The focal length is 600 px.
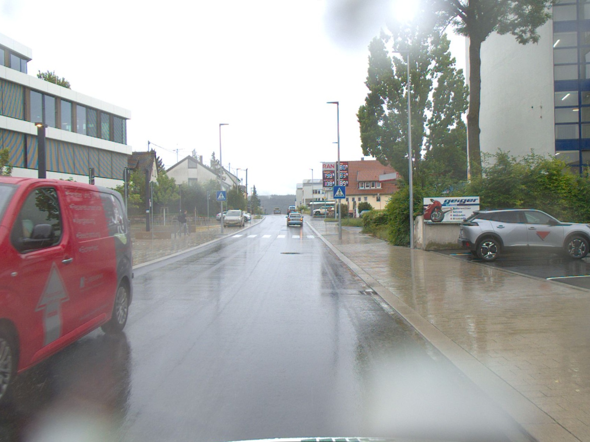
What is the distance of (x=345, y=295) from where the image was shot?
3588 centimetres

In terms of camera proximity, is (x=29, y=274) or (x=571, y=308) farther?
(x=571, y=308)

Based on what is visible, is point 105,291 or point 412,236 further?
point 412,236

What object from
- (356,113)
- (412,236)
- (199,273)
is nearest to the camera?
(412,236)

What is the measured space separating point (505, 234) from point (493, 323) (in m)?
10.4

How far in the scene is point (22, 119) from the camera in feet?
183

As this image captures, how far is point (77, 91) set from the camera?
63.8 metres

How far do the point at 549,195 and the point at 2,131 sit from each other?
47.4 m

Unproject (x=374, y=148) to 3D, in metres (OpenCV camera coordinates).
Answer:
(5.21, -4.50, 38.63)

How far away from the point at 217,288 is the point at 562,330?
1559 inches

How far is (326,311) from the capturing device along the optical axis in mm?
35519

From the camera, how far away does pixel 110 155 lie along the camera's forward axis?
7090 cm

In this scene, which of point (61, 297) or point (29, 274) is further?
point (61, 297)

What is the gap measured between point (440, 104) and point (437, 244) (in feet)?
56.0

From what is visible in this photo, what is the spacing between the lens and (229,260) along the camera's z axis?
151 ft

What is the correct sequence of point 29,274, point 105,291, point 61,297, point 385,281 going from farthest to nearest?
point 385,281, point 105,291, point 61,297, point 29,274

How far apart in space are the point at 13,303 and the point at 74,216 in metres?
1.91

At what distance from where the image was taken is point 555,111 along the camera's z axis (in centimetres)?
3833

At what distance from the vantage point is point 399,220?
27051mm

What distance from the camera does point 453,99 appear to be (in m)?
37.0

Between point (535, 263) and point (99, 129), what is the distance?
59.7m

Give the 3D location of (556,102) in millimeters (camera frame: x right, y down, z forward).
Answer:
(15752, -6808, 35240)

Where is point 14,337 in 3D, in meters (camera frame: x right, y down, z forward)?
(-2.26, 0.90, 4.91)
